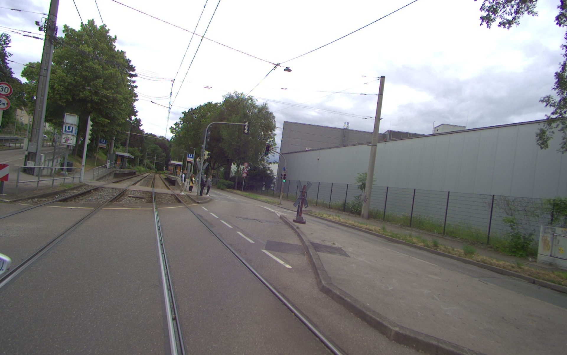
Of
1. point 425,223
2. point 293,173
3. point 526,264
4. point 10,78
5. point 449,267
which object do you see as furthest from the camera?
point 10,78

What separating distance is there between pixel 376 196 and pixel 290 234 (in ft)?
63.1

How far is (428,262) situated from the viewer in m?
9.45

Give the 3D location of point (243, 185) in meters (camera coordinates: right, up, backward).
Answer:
(-7.81, -0.07, -55.12)

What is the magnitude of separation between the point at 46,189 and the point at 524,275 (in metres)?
18.3

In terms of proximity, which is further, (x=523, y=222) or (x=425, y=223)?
(x=425, y=223)

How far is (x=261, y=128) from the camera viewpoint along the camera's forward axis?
51.0 m

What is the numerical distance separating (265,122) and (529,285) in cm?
4570

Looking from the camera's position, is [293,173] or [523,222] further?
[293,173]

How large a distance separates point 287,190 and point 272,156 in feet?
82.3

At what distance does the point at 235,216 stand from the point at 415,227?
41.1 ft

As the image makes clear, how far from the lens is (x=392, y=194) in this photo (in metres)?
25.9

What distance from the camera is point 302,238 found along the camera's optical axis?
30.3 feet

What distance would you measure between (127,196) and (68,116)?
11709 mm

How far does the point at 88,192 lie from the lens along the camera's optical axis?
15.6 metres

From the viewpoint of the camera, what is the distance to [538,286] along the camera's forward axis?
8.73m

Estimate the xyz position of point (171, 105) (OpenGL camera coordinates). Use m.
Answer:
(-7.02, 4.75, -18.05)

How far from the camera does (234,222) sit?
11337 millimetres

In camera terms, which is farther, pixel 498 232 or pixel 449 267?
pixel 498 232

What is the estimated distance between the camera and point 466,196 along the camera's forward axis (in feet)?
64.6

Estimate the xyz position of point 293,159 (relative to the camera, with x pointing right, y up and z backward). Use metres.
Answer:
(1.37, 3.91, -45.44)

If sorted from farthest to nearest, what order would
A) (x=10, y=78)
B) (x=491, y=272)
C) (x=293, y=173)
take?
(x=10, y=78) > (x=293, y=173) > (x=491, y=272)

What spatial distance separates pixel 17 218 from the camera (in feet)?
21.8
